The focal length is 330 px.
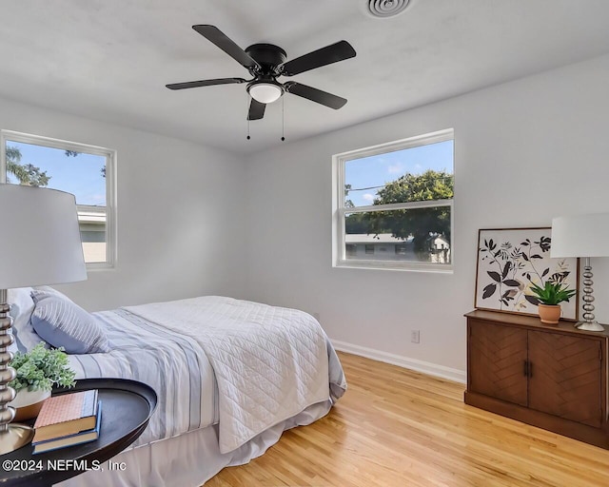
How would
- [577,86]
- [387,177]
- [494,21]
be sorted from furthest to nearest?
[387,177] → [577,86] → [494,21]

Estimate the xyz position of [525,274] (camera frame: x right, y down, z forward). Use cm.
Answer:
(173, 24, 260)

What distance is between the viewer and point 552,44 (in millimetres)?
2182

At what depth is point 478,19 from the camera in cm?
194

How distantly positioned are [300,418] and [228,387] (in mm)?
719

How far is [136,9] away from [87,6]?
260 mm

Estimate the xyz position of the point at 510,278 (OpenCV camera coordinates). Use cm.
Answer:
(165, 28, 267)

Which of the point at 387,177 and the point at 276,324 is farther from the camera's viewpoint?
the point at 387,177

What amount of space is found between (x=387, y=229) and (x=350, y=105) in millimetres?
1333

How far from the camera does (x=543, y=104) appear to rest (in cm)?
256

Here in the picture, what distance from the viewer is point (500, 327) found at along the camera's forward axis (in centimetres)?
243

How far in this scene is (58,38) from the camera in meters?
2.11

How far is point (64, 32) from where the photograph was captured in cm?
205

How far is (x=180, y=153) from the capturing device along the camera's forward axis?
13.7 feet

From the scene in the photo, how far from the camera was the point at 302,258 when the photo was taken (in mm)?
4238

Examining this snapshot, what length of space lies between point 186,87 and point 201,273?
109 inches

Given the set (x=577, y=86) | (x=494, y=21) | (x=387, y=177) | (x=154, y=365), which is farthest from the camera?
(x=387, y=177)

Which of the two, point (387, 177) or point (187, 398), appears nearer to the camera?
point (187, 398)

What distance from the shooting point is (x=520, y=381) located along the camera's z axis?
7.63 feet

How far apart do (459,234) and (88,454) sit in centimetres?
295

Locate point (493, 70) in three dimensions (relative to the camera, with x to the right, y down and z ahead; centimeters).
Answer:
(143, -131, 253)

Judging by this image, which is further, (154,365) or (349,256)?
(349,256)

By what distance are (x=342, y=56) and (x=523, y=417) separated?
2617mm
